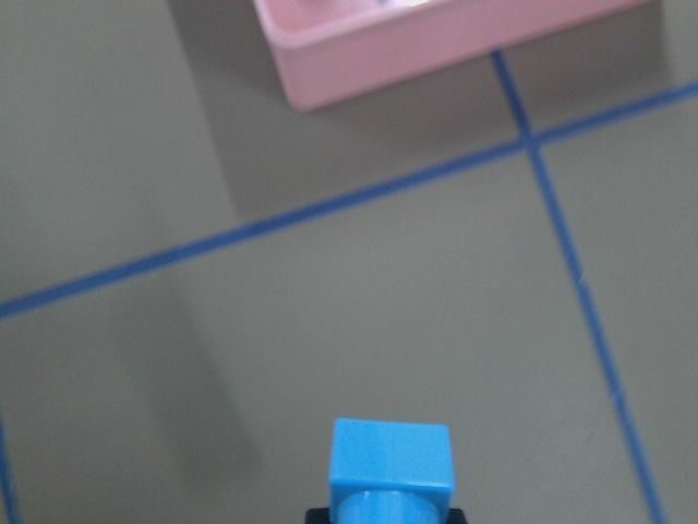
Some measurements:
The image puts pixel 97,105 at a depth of 355 mm.
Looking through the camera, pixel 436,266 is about 355 mm away.
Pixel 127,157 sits 352 mm from the camera.
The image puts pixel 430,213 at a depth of 359 mm.
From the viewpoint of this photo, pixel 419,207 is 359 mm away.
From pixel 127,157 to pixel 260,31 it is 132 mm.
